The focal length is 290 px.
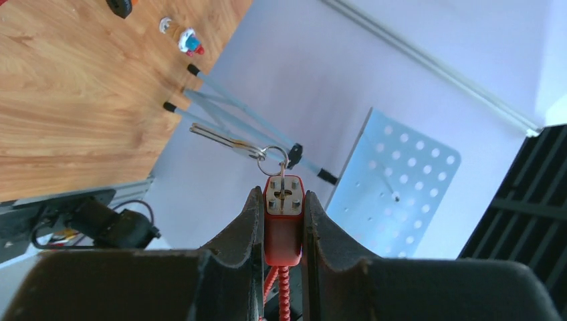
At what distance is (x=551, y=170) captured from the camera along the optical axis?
211.2 cm

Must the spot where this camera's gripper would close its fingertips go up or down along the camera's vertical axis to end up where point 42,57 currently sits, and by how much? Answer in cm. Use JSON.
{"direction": "up", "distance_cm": 13.3}

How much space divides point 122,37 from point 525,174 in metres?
2.843

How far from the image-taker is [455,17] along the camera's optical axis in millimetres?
704

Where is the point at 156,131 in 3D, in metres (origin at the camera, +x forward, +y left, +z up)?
(0.687, 0.316, 0.076)

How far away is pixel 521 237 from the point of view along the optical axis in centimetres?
209.7

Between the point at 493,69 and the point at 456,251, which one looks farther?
the point at 456,251

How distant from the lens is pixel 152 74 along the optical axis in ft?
1.757

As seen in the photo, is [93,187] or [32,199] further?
[93,187]

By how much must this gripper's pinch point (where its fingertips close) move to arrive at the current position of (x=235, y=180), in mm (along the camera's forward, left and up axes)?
(709, 156, -33)

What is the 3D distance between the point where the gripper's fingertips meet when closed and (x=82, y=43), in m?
0.362

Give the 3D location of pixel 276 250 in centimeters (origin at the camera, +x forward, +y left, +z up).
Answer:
(12.3, 0.5, -3.7)

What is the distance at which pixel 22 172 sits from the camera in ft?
1.234

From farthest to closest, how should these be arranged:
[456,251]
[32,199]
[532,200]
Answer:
1. [532,200]
2. [456,251]
3. [32,199]

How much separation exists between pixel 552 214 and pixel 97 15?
2.669m

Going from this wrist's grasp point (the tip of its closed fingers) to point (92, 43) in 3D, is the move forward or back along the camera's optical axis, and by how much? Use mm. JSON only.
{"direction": "forward", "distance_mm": 217}

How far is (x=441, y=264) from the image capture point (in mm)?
34

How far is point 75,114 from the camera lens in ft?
1.337

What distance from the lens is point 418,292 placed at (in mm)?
32

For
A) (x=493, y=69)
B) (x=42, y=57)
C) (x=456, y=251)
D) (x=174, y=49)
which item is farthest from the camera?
(x=456, y=251)

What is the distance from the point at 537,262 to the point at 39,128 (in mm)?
2630

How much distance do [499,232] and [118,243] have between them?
105.21 inches

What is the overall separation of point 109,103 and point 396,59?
773mm

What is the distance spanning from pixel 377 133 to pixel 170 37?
1.495ft

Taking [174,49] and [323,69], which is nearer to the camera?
[174,49]

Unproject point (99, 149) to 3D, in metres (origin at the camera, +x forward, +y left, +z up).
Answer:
(0.508, 0.335, 0.024)

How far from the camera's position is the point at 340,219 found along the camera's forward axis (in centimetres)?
68.1
